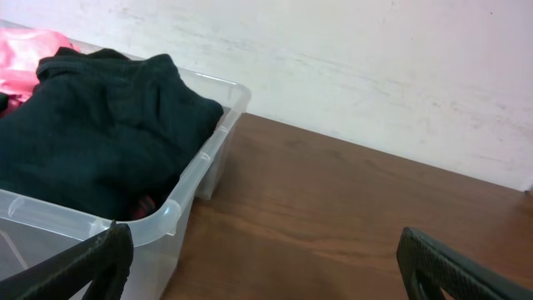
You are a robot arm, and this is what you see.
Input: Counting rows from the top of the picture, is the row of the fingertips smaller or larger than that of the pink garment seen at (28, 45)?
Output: larger
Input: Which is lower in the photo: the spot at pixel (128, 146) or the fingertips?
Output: the fingertips
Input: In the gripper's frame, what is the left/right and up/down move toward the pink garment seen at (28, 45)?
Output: 0.275 metres to the left and 0.051 metres up
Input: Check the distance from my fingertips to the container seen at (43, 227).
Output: ~0.127 metres
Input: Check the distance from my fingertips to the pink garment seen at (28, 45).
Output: ~0.380 metres
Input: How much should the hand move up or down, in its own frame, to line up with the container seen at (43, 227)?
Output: 0.026 metres down
